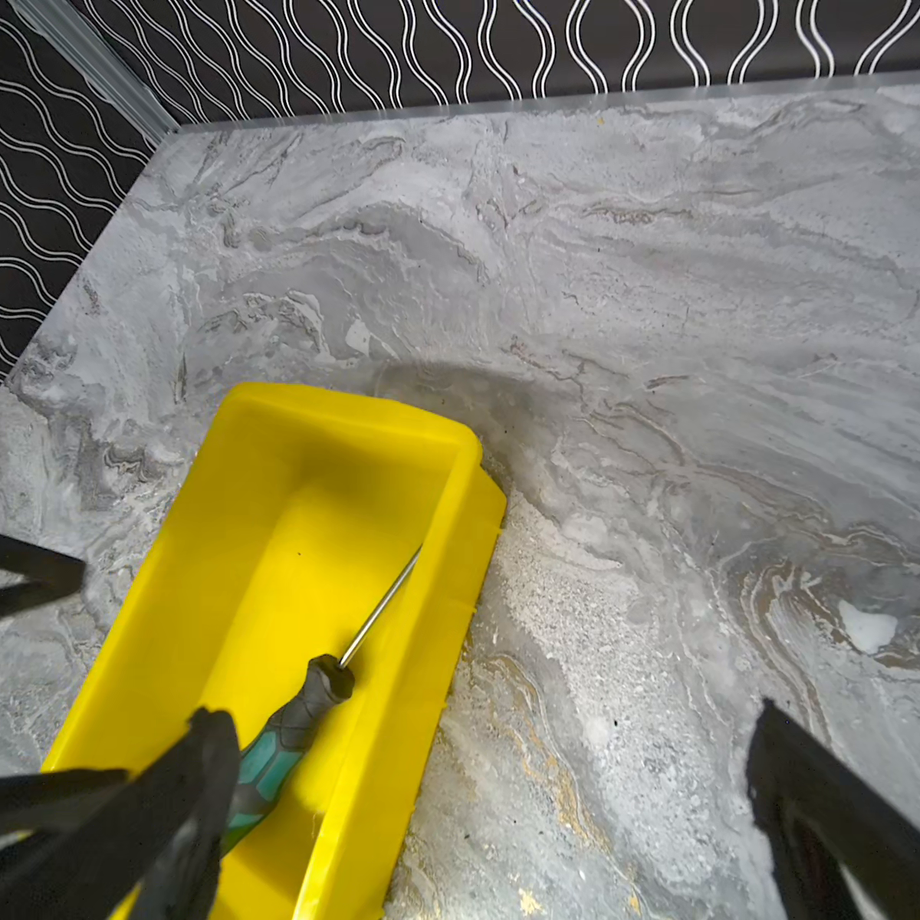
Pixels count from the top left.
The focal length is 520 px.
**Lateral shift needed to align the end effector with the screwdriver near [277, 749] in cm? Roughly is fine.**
left by 11cm

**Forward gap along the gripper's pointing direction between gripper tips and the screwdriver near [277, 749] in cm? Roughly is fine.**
11cm

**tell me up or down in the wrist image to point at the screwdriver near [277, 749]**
down

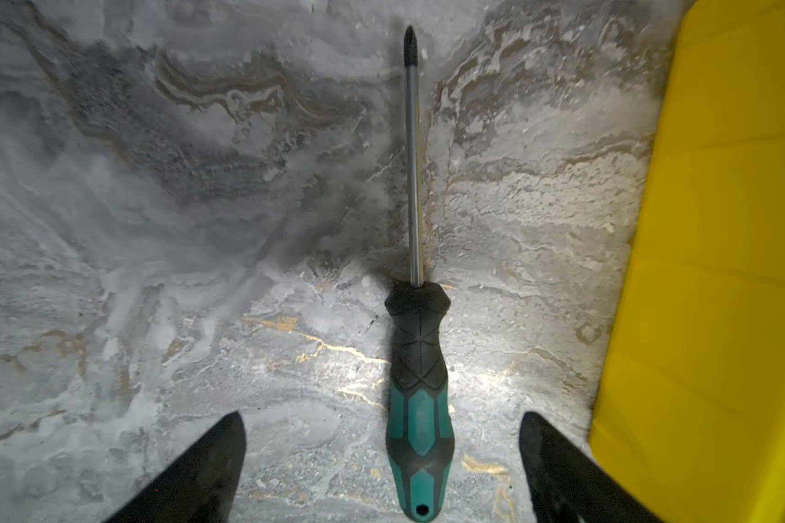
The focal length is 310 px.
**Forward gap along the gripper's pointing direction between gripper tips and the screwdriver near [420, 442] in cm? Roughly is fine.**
3cm

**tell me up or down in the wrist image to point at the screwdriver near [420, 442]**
down

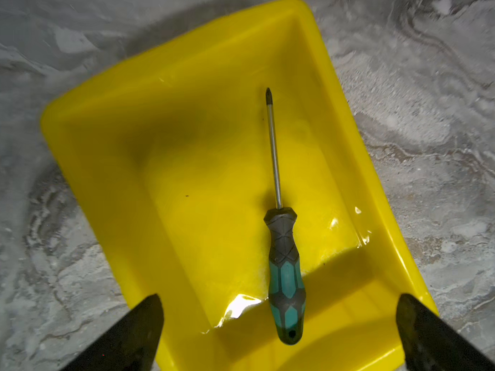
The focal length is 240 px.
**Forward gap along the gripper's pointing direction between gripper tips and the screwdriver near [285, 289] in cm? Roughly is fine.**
8cm

